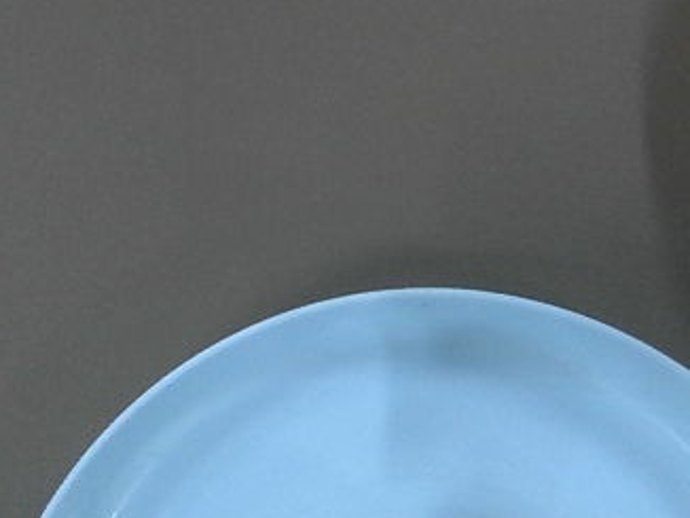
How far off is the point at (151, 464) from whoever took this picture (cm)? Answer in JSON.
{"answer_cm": 21.8}
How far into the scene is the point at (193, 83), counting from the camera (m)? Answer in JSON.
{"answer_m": 0.231}
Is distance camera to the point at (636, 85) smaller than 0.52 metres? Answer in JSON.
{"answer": true}
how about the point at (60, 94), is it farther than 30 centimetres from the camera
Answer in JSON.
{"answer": false}
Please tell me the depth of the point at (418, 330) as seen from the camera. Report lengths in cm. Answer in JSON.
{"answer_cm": 21.7}
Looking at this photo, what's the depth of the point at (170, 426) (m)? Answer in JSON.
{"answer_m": 0.215}
